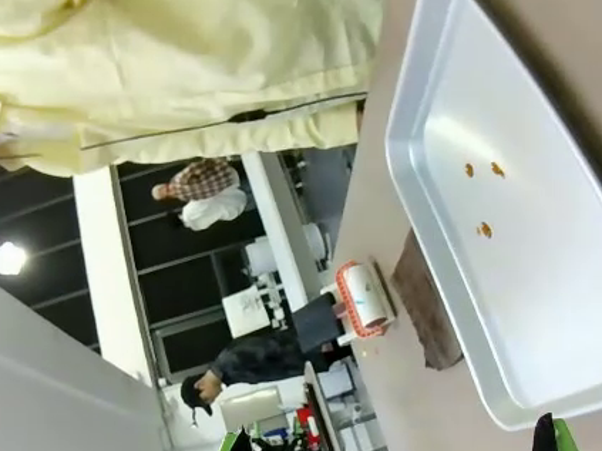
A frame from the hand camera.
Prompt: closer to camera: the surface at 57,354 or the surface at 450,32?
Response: the surface at 450,32

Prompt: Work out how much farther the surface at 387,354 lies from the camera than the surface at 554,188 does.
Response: ~59.3 cm

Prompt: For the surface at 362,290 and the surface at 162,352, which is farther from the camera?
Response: the surface at 162,352

